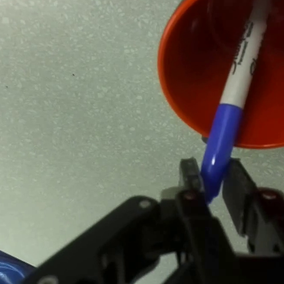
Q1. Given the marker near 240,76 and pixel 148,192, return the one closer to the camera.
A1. The marker near 240,76

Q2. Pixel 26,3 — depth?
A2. 245 mm

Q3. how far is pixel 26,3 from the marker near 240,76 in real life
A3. 181 mm

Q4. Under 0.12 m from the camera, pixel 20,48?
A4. No

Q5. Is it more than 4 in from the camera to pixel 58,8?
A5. Yes

